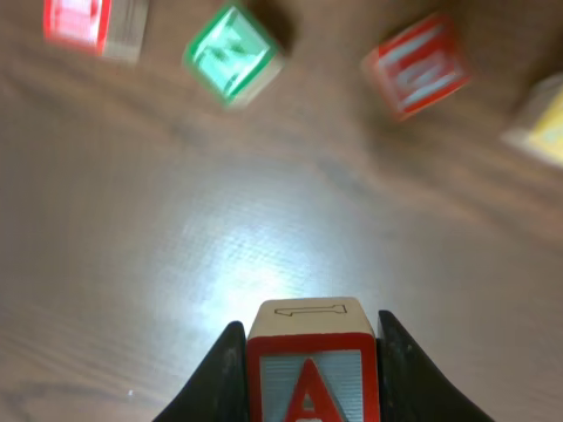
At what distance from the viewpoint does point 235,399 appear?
77 millimetres

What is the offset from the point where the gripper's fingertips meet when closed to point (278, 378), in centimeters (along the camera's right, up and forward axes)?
(-0.5, -0.2, -1.1)

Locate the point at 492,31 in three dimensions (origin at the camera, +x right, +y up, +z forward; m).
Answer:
(0.096, 0.082, 0.167)

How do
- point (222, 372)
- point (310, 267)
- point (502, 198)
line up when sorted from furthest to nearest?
point (310, 267), point (502, 198), point (222, 372)

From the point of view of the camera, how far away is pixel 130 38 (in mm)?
187

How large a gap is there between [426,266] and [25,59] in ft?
0.80

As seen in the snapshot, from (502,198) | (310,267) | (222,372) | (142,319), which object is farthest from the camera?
(142,319)

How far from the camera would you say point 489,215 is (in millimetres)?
188

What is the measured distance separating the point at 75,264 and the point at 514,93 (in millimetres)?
262

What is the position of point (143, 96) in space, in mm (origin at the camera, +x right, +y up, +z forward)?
(-73, 61, 205)

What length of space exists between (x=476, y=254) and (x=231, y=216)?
0.436ft

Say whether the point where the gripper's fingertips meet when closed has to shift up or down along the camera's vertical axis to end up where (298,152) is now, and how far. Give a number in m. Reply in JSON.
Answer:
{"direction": "up", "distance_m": 0.065}

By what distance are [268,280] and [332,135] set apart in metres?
0.09

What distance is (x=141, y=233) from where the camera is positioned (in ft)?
0.74

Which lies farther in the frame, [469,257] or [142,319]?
[142,319]

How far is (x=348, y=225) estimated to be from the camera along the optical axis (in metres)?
0.20

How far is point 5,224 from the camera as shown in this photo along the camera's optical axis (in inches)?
9.56

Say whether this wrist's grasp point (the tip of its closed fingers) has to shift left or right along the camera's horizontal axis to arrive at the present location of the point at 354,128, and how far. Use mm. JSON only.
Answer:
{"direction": "right", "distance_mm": 32}

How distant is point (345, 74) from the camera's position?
0.18 m

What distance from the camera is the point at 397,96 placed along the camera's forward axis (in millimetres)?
153

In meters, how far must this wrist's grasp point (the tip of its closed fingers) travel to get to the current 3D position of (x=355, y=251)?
0.12

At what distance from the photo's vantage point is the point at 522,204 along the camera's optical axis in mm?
184

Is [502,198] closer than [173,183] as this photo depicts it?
Yes

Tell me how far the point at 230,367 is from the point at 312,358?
0.74 inches

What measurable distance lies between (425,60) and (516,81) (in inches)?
2.24

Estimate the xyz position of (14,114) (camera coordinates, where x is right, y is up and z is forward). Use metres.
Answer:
(-0.151, 0.055, 0.222)

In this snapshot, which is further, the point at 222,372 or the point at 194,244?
the point at 194,244
